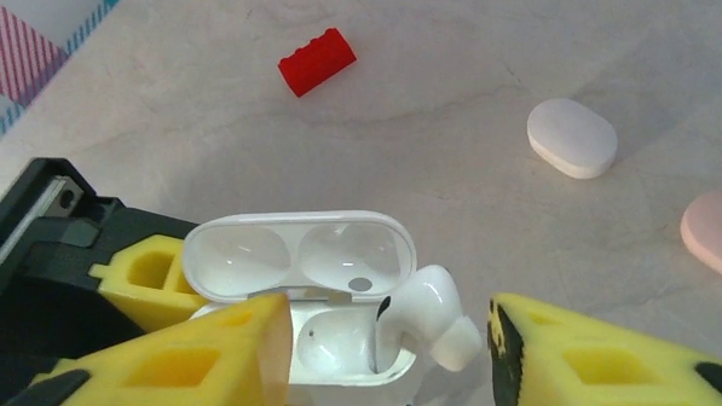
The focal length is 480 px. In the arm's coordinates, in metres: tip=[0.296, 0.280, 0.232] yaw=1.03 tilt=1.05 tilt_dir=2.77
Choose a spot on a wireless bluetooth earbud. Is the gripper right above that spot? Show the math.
Wireless bluetooth earbud: pixel (423, 312)
Going straight down, the gripper lands at: (405, 330)
Gap right in the picture ≈ 0.004 m
Gap up in the picture ≈ 0.003 m
Picture right, in the arm's axes = (cos(yaw), sin(yaw)) = (cos(1.03), sin(1.03)) = (0.515, 0.857)
Picture up, in the arm's axes = (-sin(yaw), cos(yaw)) = (-0.857, 0.515)
Move = gap right × picture right + gap up × picture up = 0.004 × (0.515, 0.857) + 0.003 × (-0.857, 0.515) = (-0.001, 0.005) m
Target = tip + move = (0.296, 0.280) + (-0.001, 0.005) = (0.295, 0.285) m
Distance to move = √((-0.001)² + 0.005²) = 0.005 m
Lined up (within 0.02 m)? 0.005 < 0.02, so yes
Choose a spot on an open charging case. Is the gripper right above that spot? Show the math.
Open charging case: pixel (321, 344)
Going straight down, the gripper lands at: (405, 330)
Gap right in the picture ≈ -0.022 m
Gap up in the picture ≈ -0.002 m
Picture right, in the arm's axes = (cos(yaw), sin(yaw)) = (cos(1.03), sin(1.03)) = (0.515, 0.857)
Picture up, in the arm's axes = (-sin(yaw), cos(yaw)) = (-0.857, 0.515)
Move = gap right × picture right + gap up × picture up = -0.022 × (0.515, 0.857) + (-0.002) × (-0.857, 0.515) = (-0.010, -0.020) m
Target = tip + move = (0.296, 0.280) + (-0.010, -0.020) = (0.286, 0.260) m
Distance to move = √((-0.010)² + (-0.020)²) = 0.022 m
Lined up (within 0.02 m)? 0.022 ≥ 0.02, so no
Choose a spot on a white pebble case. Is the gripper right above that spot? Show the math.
White pebble case: pixel (571, 138)
Going straight down, the gripper lands at: (405, 330)
Gap right in the picture ≈ 0.068 m
Gap up in the picture ≈ 0.142 m
Picture right, in the arm's axes = (cos(yaw), sin(yaw)) = (cos(1.03), sin(1.03)) = (0.515, 0.857)
Picture up, in the arm's axes = (-sin(yaw), cos(yaw)) = (-0.857, 0.515)
Move = gap right × picture right + gap up × picture up = 0.068 × (0.515, 0.857) + 0.142 × (-0.857, 0.515) = (-0.087, 0.131) m
Target = tip + move = (0.296, 0.280) + (-0.087, 0.131) = (0.209, 0.411) m
Distance to move = √((-0.087)² + 0.131²) = 0.157 m
Lined up (within 0.02 m)? 0.157 ≥ 0.02, so no
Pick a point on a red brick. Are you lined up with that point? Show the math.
Red brick: pixel (317, 62)
Going straight down, the gripper lands at: (405, 330)
Gap right in the picture ≈ -0.118 m
Gap up in the picture ≈ 0.259 m
Picture right, in the arm's axes = (cos(yaw), sin(yaw)) = (cos(1.03), sin(1.03)) = (0.515, 0.857)
Picture up, in the arm's axes = (-sin(yaw), cos(yaw)) = (-0.857, 0.515)
Move = gap right × picture right + gap up × picture up = -0.118 × (0.515, 0.857) + 0.259 × (-0.857, 0.515) = (-0.283, 0.032) m
Target = tip + move = (0.296, 0.280) + (-0.283, 0.032) = (0.013, 0.312) m
Distance to move = √((-0.283)² + 0.032²) = 0.285 m
Lined up (within 0.02 m)? 0.285 ≥ 0.02, so no
